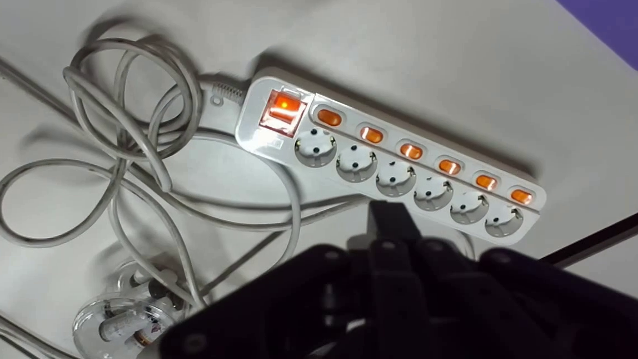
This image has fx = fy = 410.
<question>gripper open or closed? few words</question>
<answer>Looks closed</answer>
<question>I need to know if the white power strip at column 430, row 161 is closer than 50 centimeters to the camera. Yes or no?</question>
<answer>yes</answer>
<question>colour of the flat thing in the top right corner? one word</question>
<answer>Purple</answer>
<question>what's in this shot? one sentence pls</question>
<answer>A multi-socket power strip with lit switches lies on a pale surface beside looped cable and a clear rounded object, with a dark gripper in the foreground.</answer>
